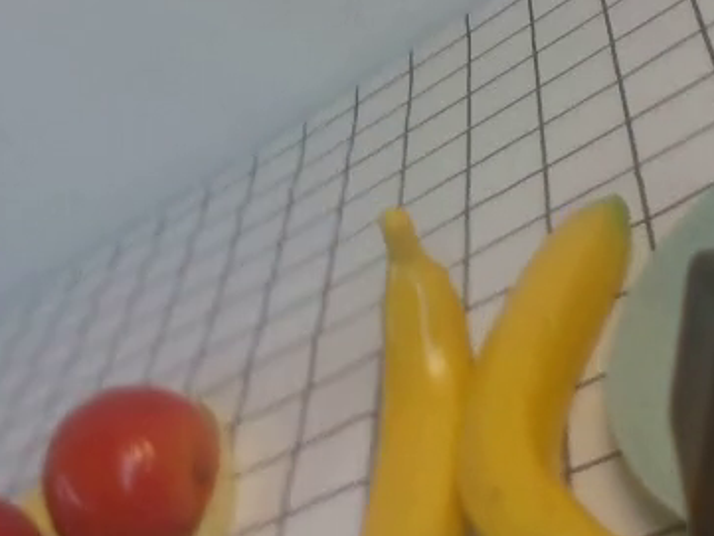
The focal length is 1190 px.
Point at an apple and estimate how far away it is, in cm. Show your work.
Pixel: (131, 467)
Endpoints: (47, 457), (212, 490)
Span in pixels = sqrt((212 - 47)^2 + (490 - 457)^2) = 168 px
Actual span: about 7.4 cm
Depth = focal length * actual span / span in pixels = 1190 * 7.4 / 168 = 52.4 cm
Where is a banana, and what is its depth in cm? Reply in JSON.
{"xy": [527, 517], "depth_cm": 38.6}
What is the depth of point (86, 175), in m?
0.826
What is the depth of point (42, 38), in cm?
77.8
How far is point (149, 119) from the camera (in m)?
0.806
